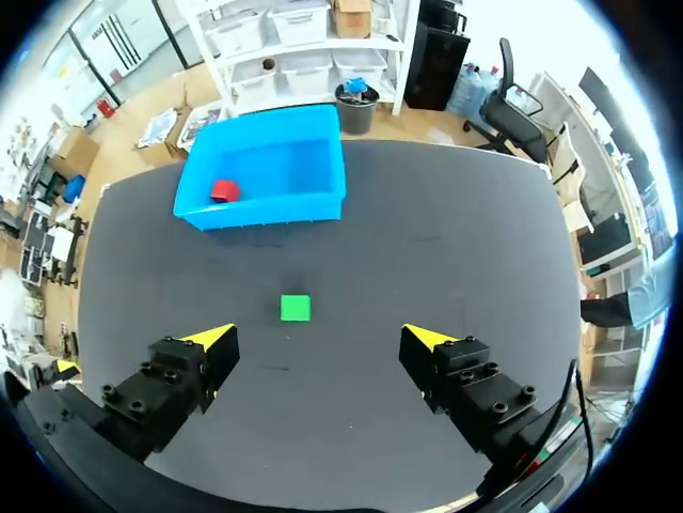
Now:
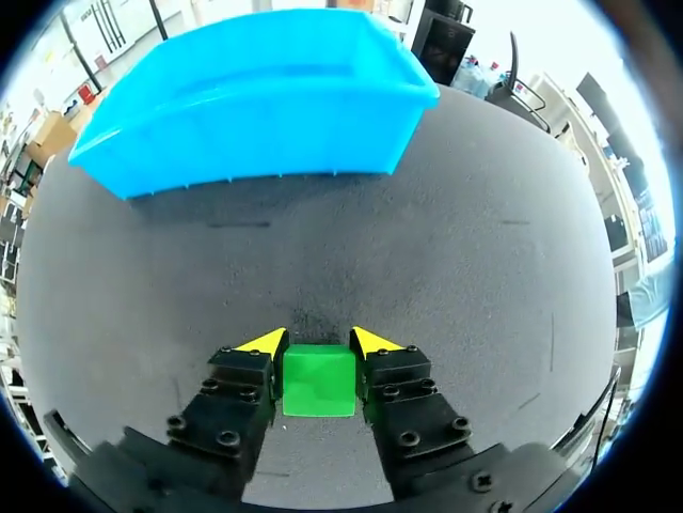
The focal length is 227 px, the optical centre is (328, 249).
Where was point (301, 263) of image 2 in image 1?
[296, 262]
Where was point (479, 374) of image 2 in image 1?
[384, 321]
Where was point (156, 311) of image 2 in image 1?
[229, 285]
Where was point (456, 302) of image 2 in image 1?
[367, 282]
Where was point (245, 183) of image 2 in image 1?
[271, 226]
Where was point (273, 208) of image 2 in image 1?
[284, 239]
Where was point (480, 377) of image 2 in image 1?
[385, 323]
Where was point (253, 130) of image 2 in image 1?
[273, 209]
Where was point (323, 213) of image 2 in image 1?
[306, 240]
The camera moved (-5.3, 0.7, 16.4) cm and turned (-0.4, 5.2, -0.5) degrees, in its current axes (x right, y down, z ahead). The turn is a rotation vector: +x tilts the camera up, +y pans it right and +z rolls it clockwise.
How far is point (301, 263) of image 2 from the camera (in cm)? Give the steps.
Same point in image 1: (296, 262)
Lens distortion: small
Without the rotation = (296, 262) rotated by (0.4, -5.2, 0.5) degrees = (275, 260)
Parallax in x = 275 - 301 = -26 px
Pixels from centre = 275 - 328 = -53 px
Depth = (focal length · move right - pixels from centre · move ahead) / parallax = (227 · (-5.3) - (-53) · 16.4) / (-26) = (-1203.1 - (-869.2)) / (-26) = -333.9 / (-26) = 12.8 cm
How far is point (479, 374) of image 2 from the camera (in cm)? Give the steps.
Same point in image 1: (384, 321)
Lens distortion: too large to triangulate
Estimated depth ≈ 10.4 cm
